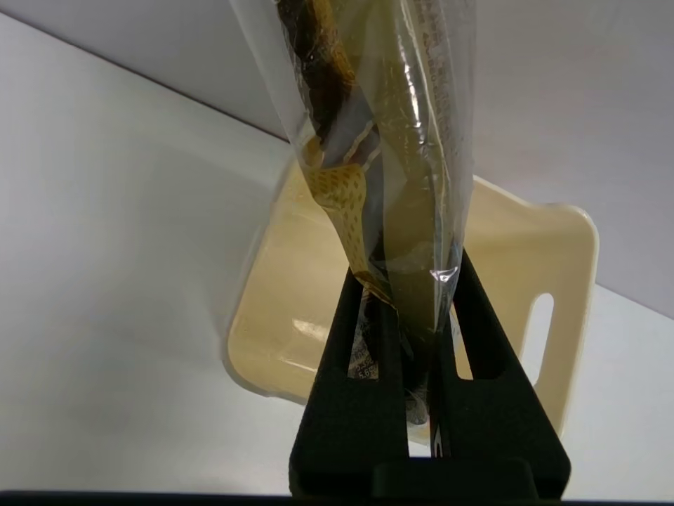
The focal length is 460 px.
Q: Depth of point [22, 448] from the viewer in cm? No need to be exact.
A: 22 cm
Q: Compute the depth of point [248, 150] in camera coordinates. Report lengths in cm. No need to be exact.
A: 27 cm
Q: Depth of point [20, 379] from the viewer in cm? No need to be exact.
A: 22 cm
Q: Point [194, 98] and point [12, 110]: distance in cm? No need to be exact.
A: 9 cm
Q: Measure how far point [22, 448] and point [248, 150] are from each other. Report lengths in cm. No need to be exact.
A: 19 cm
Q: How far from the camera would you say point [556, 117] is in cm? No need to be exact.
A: 18 cm
